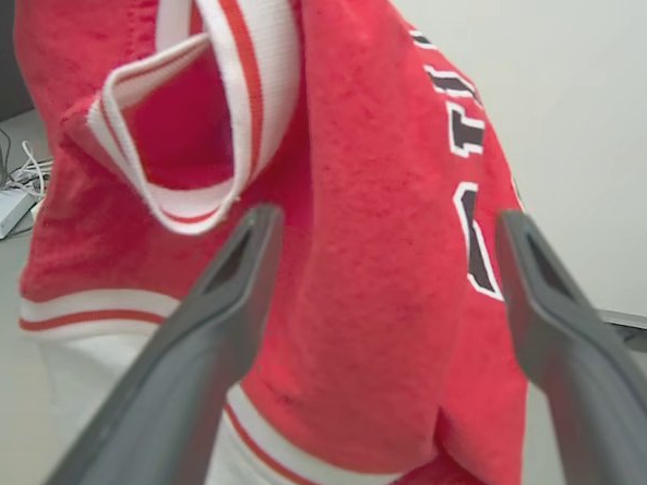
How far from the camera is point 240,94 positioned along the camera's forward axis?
107 mm

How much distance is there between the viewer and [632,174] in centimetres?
58.7

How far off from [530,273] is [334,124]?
4.6 cm

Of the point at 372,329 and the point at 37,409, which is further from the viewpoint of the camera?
the point at 37,409

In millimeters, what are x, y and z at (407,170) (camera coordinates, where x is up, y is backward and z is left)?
(14, -106, -17)

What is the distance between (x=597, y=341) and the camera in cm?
6.9

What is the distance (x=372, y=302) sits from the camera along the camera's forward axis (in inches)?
4.41

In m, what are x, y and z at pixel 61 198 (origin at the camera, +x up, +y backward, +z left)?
(0.011, -0.139, 0.064)

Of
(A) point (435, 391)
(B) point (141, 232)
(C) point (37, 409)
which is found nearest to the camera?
(A) point (435, 391)

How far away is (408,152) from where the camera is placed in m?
0.11

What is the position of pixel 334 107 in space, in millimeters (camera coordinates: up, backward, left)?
(26, -102, -2)

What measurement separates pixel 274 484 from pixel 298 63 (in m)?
0.10

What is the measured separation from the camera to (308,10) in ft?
0.33

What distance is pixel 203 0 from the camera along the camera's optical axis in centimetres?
10.5

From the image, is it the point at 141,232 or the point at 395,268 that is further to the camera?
the point at 141,232

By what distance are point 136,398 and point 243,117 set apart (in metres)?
0.06

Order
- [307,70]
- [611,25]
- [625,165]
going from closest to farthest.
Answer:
[307,70]
[611,25]
[625,165]

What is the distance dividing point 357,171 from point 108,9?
0.240 ft

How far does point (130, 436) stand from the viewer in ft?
0.22

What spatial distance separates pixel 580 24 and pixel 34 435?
83.3 cm

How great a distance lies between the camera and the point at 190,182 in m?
0.13

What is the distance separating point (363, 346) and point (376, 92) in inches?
2.10
